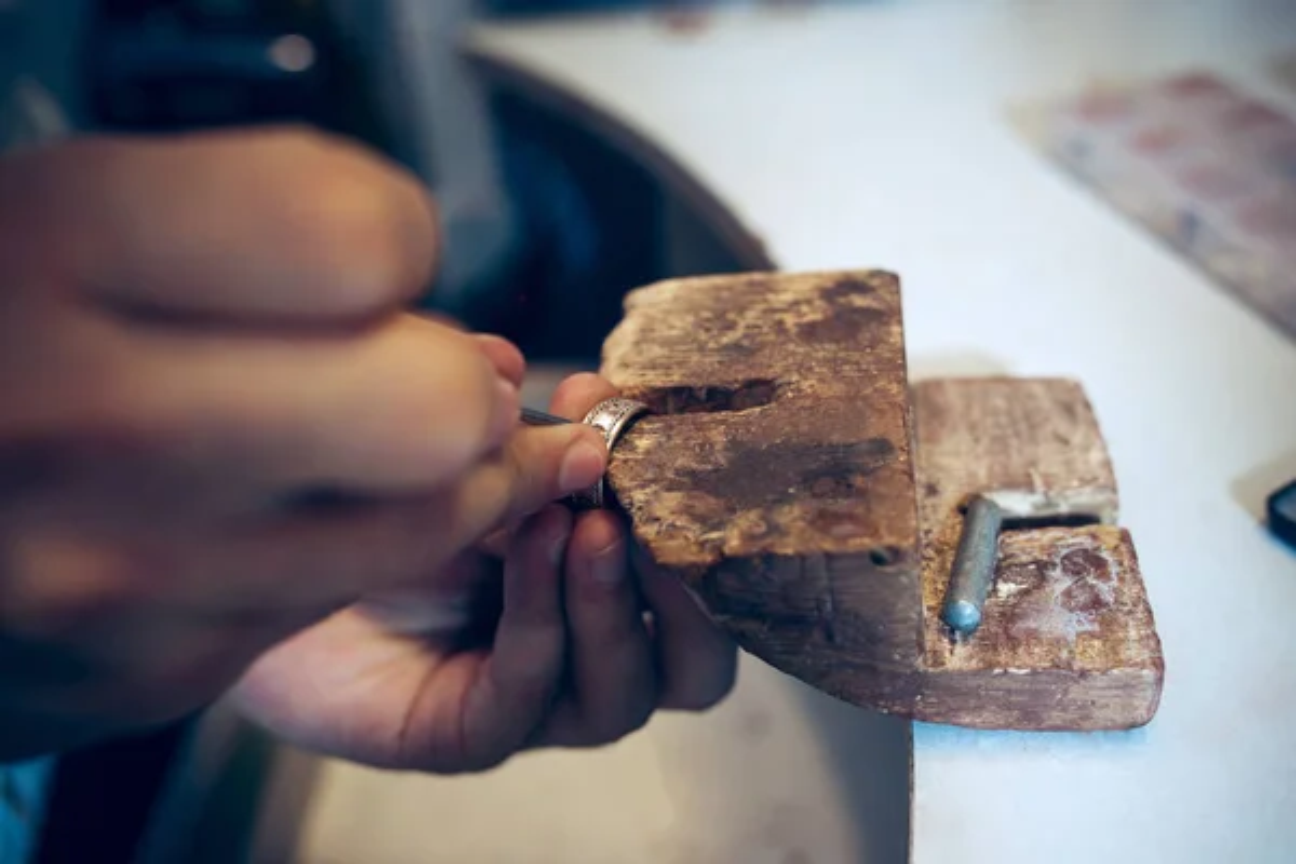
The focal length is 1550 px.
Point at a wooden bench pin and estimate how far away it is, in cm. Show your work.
Pixel: (878, 508)
Endpoints: (614, 331), (1158, 694)
Size in the image = √((1158 − 614)² + (694 − 331)²) = 654 px
True size ≈ 12.5 cm
Depth = focal length × true size ÷ size in the image = 1550 × 12.5 ÷ 654 = 29.6 cm
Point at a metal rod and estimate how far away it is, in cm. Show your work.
Pixel: (973, 567)
Endpoints: (960, 633), (988, 500)
Size in the image = √((988 − 960)² + (633 − 500)²) = 136 px
True size ≈ 2.6 cm
Depth = focal length × true size ÷ size in the image = 1550 × 2.6 ÷ 136 = 29.6 cm
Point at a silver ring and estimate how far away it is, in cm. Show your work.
Pixel: (610, 430)
Endpoints: (586, 508), (621, 398)
Size in the image = √((621 − 586)² + (508 − 398)²) = 115 px
True size ≈ 2.3 cm
Depth = focal length × true size ÷ size in the image = 1550 × 2.3 ÷ 115 = 31.0 cm
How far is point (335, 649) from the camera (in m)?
0.370
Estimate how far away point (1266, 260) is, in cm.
40.1
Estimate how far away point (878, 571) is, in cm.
27.3
